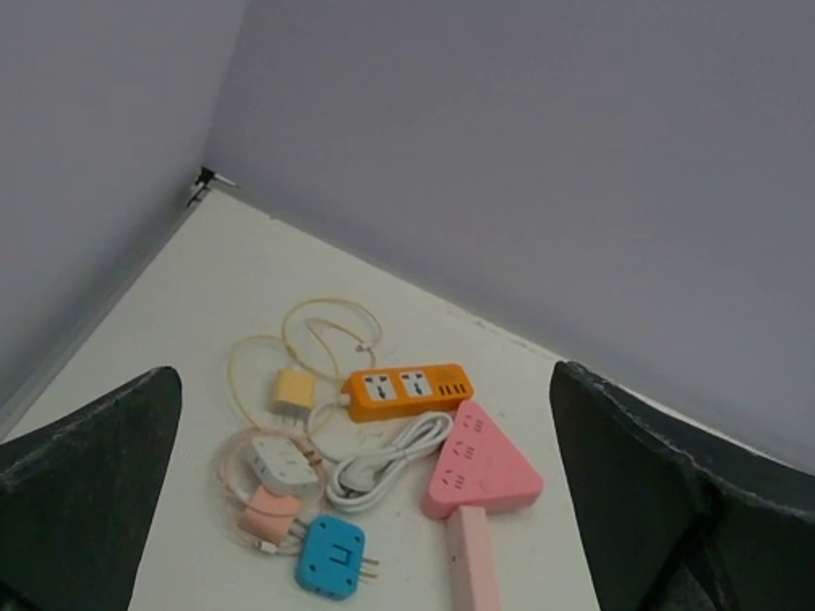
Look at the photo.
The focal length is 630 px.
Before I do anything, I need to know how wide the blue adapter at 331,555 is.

The blue adapter at 331,555: about 59 mm.

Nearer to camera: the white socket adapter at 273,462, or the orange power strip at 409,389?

The white socket adapter, it seems.

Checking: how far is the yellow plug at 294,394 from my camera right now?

Looks like 658 mm.

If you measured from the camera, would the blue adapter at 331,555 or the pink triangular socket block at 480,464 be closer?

That's the blue adapter.

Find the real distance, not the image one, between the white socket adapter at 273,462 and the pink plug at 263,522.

Best guess: 53 mm.

